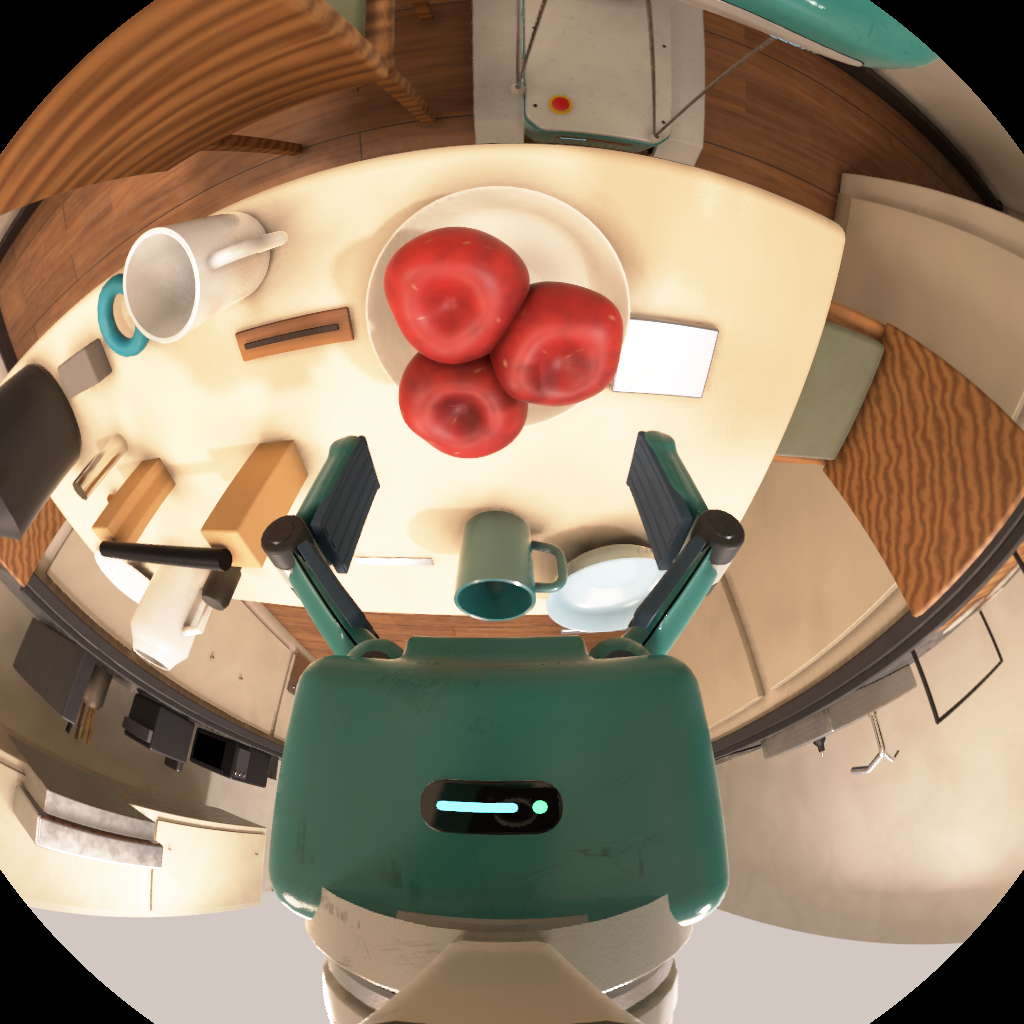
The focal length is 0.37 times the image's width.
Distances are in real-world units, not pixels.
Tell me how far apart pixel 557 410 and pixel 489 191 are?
166 millimetres

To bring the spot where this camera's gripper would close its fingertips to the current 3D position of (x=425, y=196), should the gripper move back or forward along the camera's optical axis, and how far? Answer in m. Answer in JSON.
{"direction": "forward", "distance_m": 0.060}

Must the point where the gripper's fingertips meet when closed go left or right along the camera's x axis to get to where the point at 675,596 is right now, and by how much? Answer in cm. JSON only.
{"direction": "right", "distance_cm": 4.1}

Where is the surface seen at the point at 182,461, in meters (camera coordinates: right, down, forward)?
(-0.421, -0.065, 0.348)

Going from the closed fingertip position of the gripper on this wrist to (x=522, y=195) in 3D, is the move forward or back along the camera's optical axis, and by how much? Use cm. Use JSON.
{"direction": "forward", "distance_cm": 3.3}

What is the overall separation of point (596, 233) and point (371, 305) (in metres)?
0.153

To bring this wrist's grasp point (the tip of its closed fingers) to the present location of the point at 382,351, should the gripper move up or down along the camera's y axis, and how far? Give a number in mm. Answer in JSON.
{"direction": "up", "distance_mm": 94}

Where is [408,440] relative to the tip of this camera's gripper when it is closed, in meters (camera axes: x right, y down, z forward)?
(-0.096, -0.048, 0.213)

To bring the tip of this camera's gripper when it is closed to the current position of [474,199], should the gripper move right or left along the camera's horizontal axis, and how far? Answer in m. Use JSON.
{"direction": "left", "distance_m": 0.019}

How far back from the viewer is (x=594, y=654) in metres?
0.069

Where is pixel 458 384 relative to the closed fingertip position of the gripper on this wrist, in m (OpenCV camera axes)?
(-0.022, -0.041, 0.039)

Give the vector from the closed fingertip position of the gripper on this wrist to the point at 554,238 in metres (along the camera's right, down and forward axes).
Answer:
(0.033, -0.166, 0.074)

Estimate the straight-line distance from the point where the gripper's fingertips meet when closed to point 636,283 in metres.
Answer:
0.214

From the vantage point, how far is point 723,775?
272.9 cm

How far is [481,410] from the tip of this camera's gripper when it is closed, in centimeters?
6.1

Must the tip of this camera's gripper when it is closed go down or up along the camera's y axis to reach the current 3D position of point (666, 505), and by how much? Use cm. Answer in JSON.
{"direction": "down", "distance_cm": 1.8}

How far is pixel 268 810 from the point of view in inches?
106.73

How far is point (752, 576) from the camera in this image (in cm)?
129.6

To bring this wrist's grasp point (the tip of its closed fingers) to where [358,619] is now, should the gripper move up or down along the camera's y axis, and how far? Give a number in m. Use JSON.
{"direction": "down", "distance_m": 0.045}

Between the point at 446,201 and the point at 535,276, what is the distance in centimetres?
8.9
